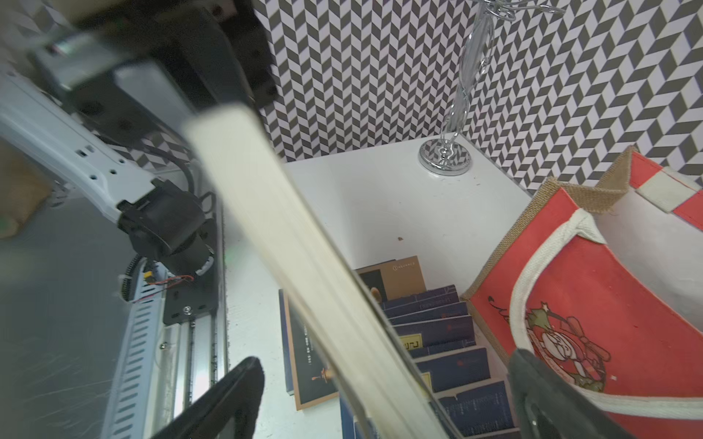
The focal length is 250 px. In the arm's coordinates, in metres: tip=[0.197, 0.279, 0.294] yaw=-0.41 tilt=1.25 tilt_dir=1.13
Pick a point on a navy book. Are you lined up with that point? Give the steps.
Navy book: at (452, 310)
Where the gripper would land, going straight down: below the picture
Gap right in the picture ≈ 0.145 m
Gap up in the picture ≈ 0.135 m
Picture right, in the arm's axes = (cos(yaw), sin(yaw)) = (cos(-0.41), sin(-0.41)) = (0.917, -0.399)
Picture up, in the arm's axes = (-sin(yaw), cos(yaw)) = (0.399, 0.917)
Move = gap right · picture right + gap up · picture up = 0.145 · (0.917, -0.399) + 0.135 · (0.399, 0.917) = (0.187, 0.066) m
Goal = tip + move = (0.197, 0.279) + (0.187, 0.066) = (0.384, 0.345) m
Length of the move = √(0.187² + 0.066²) = 0.198 m
Lined up (within 0.02 m)? 0.198 ≥ 0.02, so no
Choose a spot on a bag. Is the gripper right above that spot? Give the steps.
Bag: at (557, 300)
Where the gripper would land, going straight down: below the picture
Gap right in the picture ≈ 0.215 m
Gap up in the picture ≈ 0.101 m
Picture right, in the arm's axes = (cos(yaw), sin(yaw)) = (cos(-0.41), sin(-0.41)) = (0.917, -0.399)
Picture up, in the arm's axes = (-sin(yaw), cos(yaw)) = (0.399, 0.917)
Move = gap right · picture right + gap up · picture up = 0.215 · (0.917, -0.399) + 0.101 · (0.399, 0.917) = (0.237, 0.007) m
Goal = tip + move = (0.197, 0.279) + (0.237, 0.007) = (0.434, 0.286) m
Length of the move = √(0.237² + 0.007²) = 0.237 m
Lined up (within 0.02 m)? 0.237 ≥ 0.02, so no
